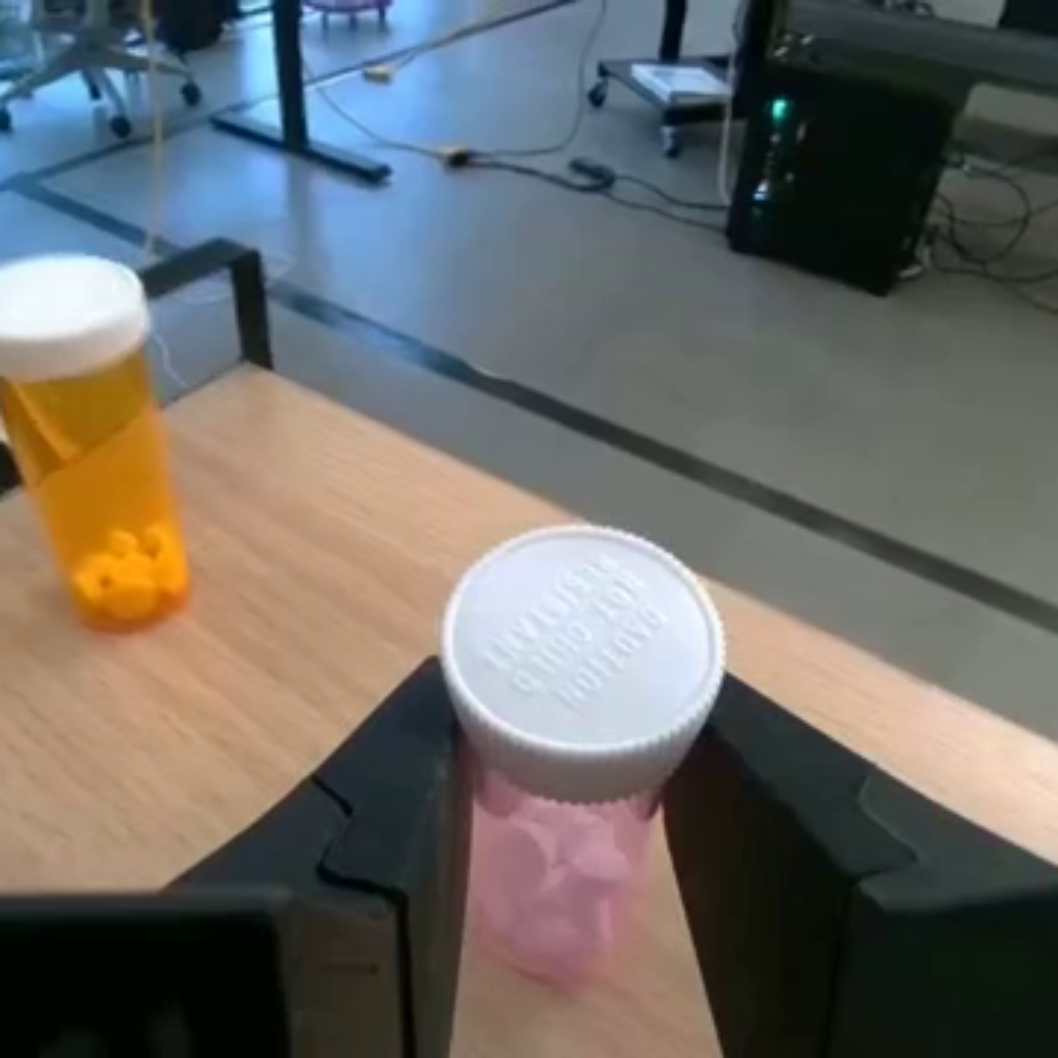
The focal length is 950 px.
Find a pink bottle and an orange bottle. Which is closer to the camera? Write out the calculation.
Pink bottle: at (577, 706), depth ≈ 8.4 cm
Orange bottle: at (83, 442), depth ≈ 14.7 cm
Depths: 8.4 < 14.7
Closer to the camera: pink bottle
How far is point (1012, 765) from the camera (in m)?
0.156
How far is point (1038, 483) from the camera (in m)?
1.825
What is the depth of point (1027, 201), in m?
2.653
